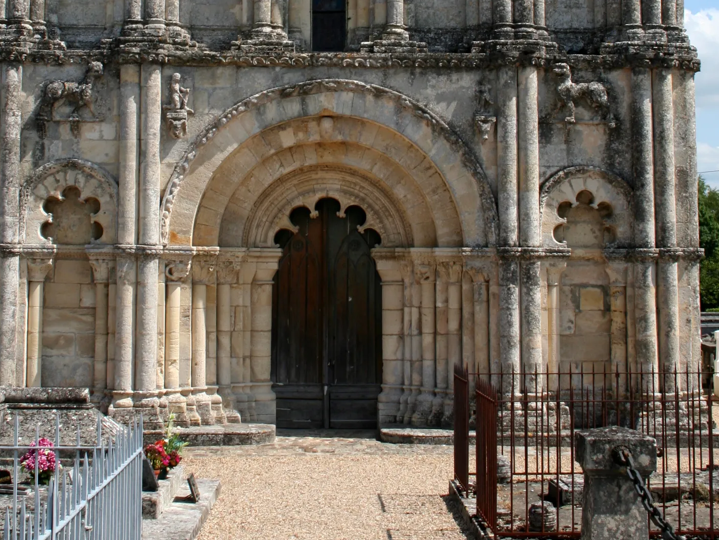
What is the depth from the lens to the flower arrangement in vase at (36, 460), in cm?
1016.4
